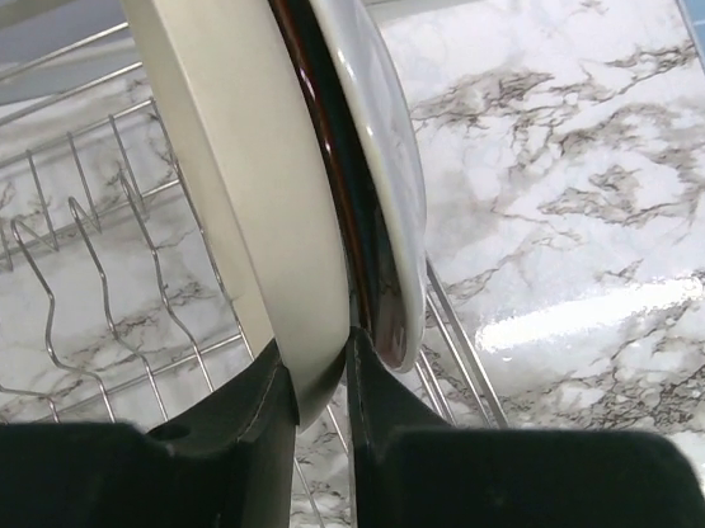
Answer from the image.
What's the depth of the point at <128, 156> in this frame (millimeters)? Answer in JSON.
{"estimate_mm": 347}
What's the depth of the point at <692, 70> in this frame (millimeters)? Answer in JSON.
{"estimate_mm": 359}
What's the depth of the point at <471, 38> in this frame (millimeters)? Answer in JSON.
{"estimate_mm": 365}
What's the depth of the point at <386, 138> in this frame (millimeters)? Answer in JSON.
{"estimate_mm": 126}
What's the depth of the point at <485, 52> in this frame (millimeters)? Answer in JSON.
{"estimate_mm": 363}
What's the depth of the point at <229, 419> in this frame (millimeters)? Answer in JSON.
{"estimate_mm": 80}
